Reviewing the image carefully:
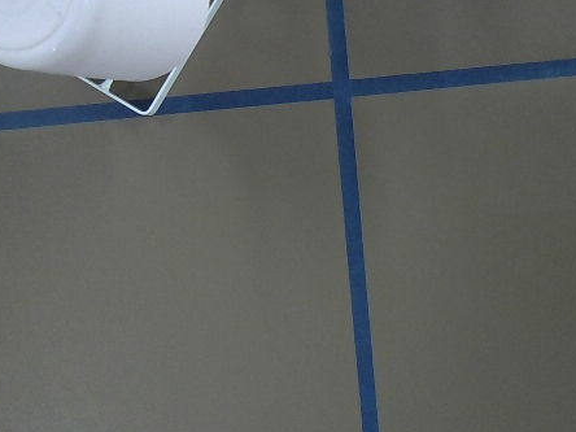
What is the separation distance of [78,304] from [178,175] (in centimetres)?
9.7

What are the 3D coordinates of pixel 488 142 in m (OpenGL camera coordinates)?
(0.117, 0.043, -0.351)

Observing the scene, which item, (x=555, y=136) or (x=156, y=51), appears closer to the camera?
(x=156, y=51)

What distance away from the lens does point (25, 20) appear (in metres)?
0.188

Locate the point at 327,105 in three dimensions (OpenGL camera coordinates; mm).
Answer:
(23, 64, -348)

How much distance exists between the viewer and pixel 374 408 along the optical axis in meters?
0.370

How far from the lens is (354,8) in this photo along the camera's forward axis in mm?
342

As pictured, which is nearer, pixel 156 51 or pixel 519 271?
pixel 156 51

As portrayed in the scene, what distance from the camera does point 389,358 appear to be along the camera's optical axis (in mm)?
366

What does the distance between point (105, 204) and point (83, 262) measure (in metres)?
0.037

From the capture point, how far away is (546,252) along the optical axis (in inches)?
14.14

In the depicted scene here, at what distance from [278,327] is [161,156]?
12.3 cm

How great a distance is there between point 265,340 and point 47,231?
5.66 inches

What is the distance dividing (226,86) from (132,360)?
0.172 m

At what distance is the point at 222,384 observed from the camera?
368mm

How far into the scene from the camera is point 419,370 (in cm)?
36.7

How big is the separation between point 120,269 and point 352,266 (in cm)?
13.7

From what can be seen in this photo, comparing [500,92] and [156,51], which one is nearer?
[156,51]

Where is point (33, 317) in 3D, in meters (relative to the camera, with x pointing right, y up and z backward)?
(-0.152, -0.060, -0.362)

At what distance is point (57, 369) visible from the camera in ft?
1.201

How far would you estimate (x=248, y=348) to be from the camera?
1.198 feet
